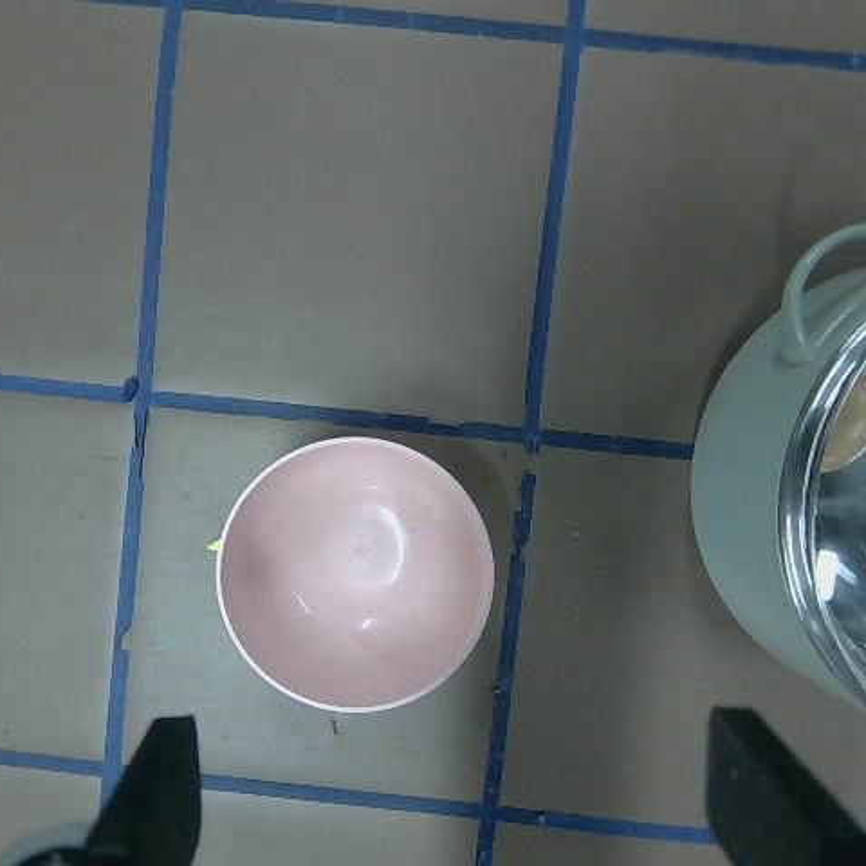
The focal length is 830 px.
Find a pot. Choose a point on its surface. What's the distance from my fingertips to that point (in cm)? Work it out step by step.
Where the fingertips would meet: pixel (446, 735), depth ≈ 16.0 cm
Pot: pixel (787, 567), depth ≈ 38.6 cm
Ahead = object depth - fingertip depth = 38.6 - 16.0 = 22.6 cm
Right of the fingertips ≈ 17.4 cm
Down from the fingertips ≈ 0.5 cm
Straight-line distance = √(ahead² + right² + down²) = √(22.6² + 17.4² + 0.5²) = 28.5 cm
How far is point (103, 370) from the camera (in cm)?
51.1
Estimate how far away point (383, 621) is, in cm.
50.0
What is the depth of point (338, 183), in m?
0.501
